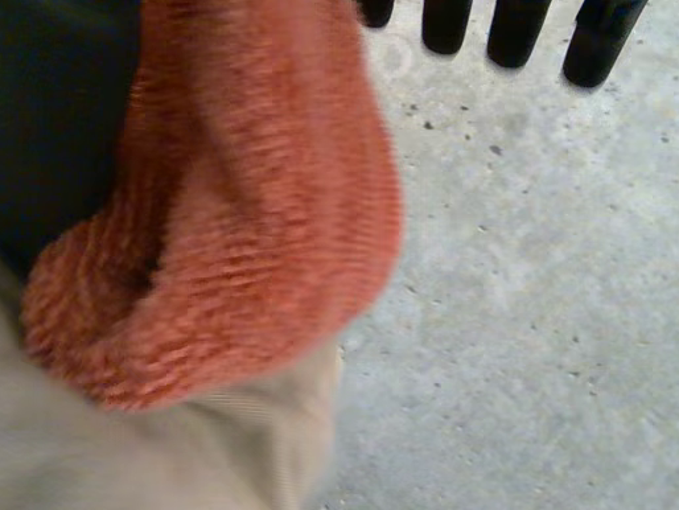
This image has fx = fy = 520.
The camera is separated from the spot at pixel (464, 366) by 571 mm.
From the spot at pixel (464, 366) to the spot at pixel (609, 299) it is 173 mm.
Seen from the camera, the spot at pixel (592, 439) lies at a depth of 588 mm.
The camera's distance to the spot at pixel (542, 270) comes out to 549 mm.
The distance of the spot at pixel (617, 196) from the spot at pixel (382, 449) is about 375 mm.
